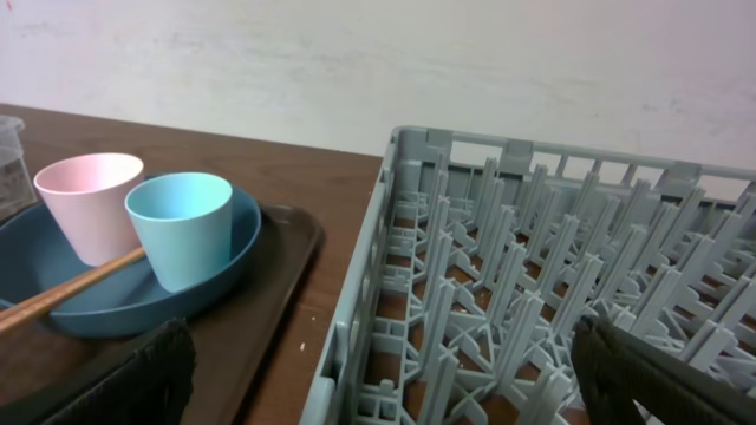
Input: Left or right: which way must the jaws travel to line up with the brown tray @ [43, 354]?
Output: Left!
Input: Compare the chopstick and the pink cup: which is nearer the fingertips?
Output: It would be the chopstick.
Input: how far do I still have to push forward to be even with the brown tray
Output: 5.0 in ahead.
Input: To aim the TCP right at the brown tray, is that up or down in the image?
Output: Direction: down.
